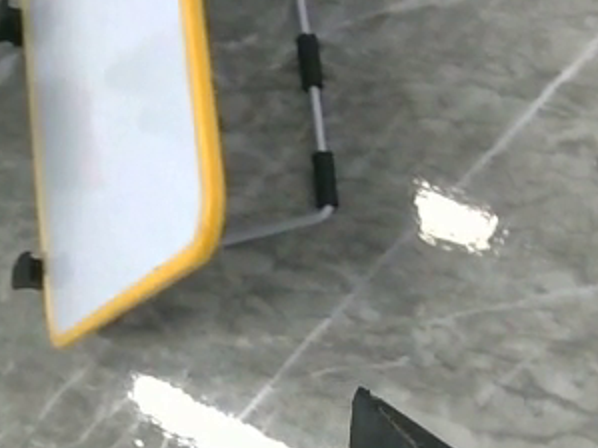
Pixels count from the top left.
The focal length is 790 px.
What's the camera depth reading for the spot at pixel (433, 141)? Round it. 37 cm
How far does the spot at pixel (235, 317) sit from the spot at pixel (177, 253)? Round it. 15 cm
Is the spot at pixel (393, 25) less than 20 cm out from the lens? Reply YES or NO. NO
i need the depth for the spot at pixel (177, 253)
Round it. 25 cm
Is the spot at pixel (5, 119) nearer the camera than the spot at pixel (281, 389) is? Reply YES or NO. NO
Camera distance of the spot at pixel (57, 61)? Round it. 38 cm
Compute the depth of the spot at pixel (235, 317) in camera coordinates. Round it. 39 cm
